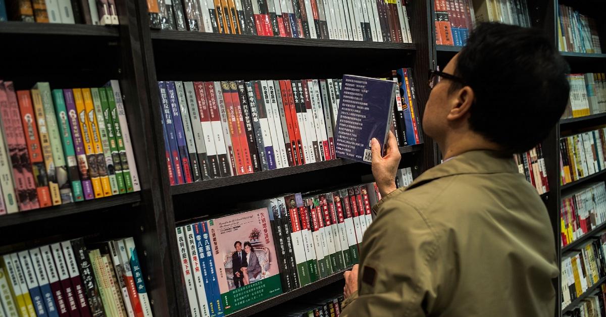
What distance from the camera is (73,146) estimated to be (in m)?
0.93

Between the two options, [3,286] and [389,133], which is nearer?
[3,286]

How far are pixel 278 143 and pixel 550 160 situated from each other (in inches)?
60.8

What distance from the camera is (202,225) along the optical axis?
113 centimetres

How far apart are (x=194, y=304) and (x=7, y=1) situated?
2.68 feet

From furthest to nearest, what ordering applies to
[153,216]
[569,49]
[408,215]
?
[569,49] > [153,216] > [408,215]

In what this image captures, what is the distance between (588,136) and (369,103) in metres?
1.82

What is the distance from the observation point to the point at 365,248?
0.82 meters

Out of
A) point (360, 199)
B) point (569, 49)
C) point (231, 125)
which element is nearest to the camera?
point (231, 125)

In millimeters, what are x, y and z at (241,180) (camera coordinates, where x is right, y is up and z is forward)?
(-166, -60, 1164)

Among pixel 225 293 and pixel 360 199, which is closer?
pixel 225 293

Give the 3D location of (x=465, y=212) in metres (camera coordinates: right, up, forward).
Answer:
(0.29, -0.10, 0.75)

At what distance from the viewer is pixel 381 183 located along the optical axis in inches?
51.4

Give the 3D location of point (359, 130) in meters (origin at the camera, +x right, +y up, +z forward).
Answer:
(0.18, 0.09, 1.34)

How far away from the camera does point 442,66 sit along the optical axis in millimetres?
1878

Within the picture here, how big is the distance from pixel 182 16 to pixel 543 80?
836mm

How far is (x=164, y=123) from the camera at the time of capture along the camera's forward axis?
1063 mm

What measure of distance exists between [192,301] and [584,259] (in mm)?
2313

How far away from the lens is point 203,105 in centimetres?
114

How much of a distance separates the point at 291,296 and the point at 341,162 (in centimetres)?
45

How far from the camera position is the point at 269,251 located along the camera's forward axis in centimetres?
125

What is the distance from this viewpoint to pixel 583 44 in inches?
96.3

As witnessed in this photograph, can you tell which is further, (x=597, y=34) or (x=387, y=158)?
(x=597, y=34)
